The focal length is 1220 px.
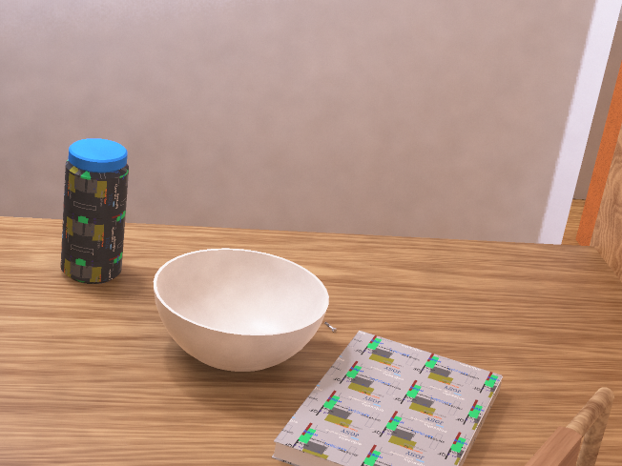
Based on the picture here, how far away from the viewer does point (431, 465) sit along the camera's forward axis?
3.652ft

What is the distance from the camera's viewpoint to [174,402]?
3.877 ft

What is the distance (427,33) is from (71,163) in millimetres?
543

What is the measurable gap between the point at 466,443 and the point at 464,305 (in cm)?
31.1

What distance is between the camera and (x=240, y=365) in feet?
3.952

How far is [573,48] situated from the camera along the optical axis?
1657mm

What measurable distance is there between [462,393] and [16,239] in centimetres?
56.1

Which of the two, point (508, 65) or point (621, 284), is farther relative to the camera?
point (508, 65)

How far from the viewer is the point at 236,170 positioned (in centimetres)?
166.0

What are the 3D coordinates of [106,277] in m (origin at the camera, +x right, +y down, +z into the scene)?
(-0.228, 0.050, 1.364)

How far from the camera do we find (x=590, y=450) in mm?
943

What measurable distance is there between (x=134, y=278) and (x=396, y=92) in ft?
1.545

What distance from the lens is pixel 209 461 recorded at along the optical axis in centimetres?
110.6

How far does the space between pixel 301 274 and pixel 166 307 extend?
0.176 m

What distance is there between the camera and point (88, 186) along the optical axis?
1.308 metres

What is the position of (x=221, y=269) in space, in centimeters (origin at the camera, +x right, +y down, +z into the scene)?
(-9.7, 3.9, 132.8)

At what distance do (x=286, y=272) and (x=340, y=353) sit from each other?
0.105 m

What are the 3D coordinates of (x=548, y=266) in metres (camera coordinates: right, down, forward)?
(0.303, 0.043, 1.564)

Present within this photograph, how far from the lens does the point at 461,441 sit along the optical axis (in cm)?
115.3
